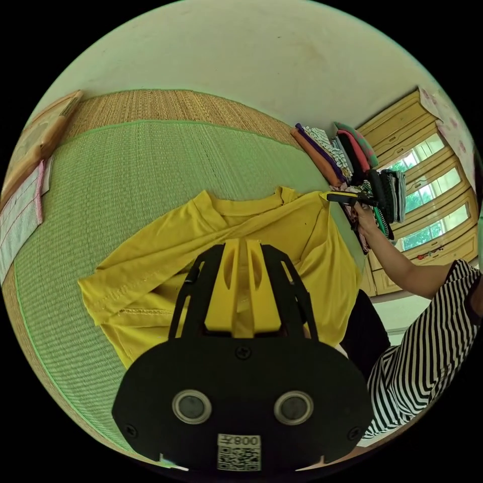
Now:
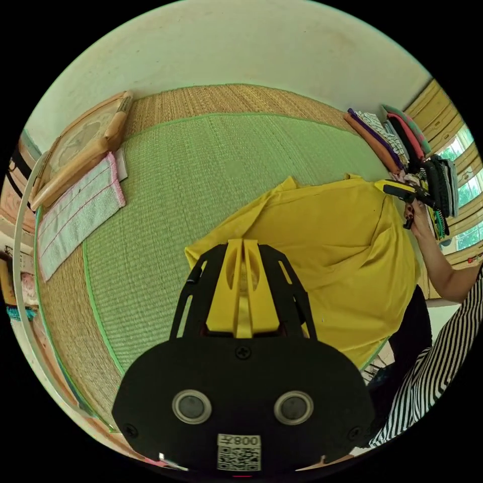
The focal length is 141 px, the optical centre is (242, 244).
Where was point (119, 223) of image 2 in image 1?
[37, 242]
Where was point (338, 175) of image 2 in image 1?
[268, 189]
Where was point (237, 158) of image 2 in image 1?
[151, 170]
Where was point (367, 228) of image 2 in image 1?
[298, 243]
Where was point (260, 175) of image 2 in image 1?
[172, 189]
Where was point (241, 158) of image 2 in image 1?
[156, 169]
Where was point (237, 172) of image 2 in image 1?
[147, 186]
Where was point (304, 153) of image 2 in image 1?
[231, 165]
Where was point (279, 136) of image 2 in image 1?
[207, 146]
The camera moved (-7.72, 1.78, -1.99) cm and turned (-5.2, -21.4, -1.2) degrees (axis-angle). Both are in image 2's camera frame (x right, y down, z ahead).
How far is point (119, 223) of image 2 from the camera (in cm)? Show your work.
Match in image 1: (37, 242)
Lens distortion: too large to triangulate
Depth by eye ≈ 21.1 cm
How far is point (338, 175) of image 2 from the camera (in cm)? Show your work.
Match in image 1: (268, 189)
Lens distortion: too large to triangulate
Depth by eye ≈ 34.7 cm
